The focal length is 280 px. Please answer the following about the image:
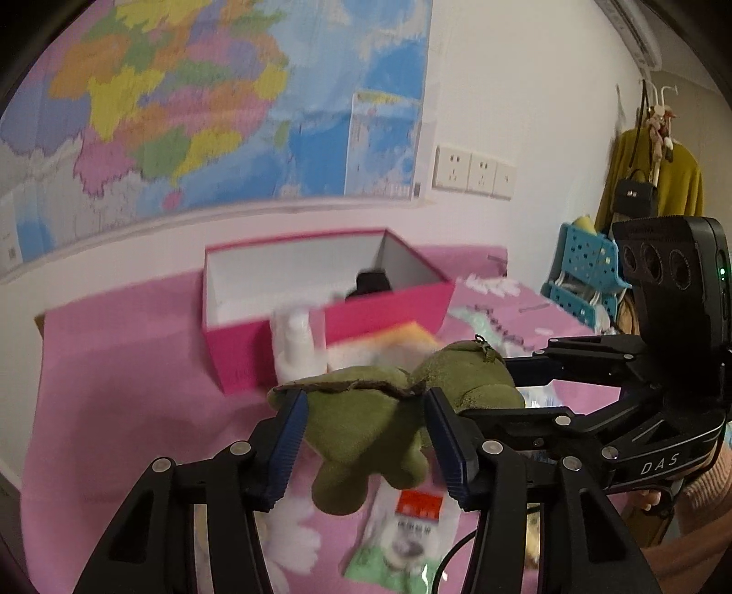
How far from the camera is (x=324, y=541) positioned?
162 mm

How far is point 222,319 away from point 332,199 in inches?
9.94

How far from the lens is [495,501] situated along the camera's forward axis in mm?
52

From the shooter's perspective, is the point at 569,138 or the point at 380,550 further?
the point at 569,138

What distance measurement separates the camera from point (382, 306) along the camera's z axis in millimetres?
290

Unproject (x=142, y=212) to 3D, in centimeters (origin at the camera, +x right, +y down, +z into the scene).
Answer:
(-33.1, -16.0, 29.5)

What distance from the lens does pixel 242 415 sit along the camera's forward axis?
0.823 ft

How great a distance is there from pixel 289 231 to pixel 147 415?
0.336m

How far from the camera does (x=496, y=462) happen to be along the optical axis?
0.066 meters

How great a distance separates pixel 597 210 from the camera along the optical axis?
30.85 inches

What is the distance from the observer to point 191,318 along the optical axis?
0.367 m

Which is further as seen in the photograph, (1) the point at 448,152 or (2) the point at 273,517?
(1) the point at 448,152

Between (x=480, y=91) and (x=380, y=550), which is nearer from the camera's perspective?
(x=380, y=550)

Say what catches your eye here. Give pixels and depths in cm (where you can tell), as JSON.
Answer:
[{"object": "pink box", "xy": [379, 315], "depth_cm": 29.6}, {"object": "pink bed", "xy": [114, 389]}]

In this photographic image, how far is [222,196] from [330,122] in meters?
0.197

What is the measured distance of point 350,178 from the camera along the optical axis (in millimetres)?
415

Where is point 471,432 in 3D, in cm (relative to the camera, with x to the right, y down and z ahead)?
(3.4, 3.6, 8.2)

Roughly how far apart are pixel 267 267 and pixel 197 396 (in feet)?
0.679
